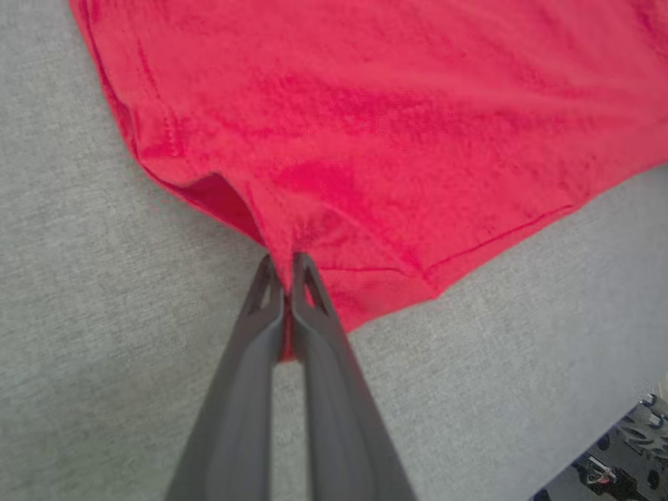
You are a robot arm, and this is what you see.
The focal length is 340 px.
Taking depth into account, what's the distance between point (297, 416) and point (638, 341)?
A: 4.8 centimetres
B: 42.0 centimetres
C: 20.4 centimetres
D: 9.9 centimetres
C

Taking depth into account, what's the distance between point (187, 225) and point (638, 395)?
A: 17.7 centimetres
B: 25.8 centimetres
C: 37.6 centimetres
B

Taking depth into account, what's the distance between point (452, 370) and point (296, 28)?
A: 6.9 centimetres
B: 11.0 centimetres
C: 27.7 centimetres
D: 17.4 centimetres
D

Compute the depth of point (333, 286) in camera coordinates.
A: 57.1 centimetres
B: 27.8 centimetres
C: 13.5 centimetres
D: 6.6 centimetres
C

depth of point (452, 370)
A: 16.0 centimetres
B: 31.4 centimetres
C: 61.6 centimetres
A

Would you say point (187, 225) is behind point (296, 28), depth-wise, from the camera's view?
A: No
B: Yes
A

